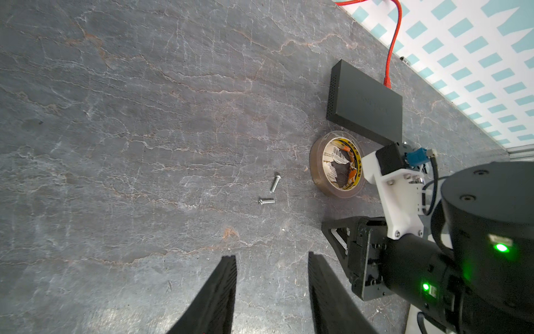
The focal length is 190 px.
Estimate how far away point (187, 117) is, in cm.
23.2
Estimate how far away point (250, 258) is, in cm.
23.3
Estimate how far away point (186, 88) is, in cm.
23.6
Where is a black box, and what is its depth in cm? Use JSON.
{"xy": [364, 107], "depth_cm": 32.5}
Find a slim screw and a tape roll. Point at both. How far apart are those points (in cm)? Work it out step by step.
Slim screw: at (277, 175), depth ≈ 26.3 cm
Tape roll: at (336, 137), depth ≈ 29.4 cm
Difference in the image plane ≈ 11.0 cm
Depth difference = 29.4 − 26.3 = 3.1 cm
Total distance = √(difference in the image plane² + depth difference²) = √(11.0² + 3.1²) = 11.4 cm
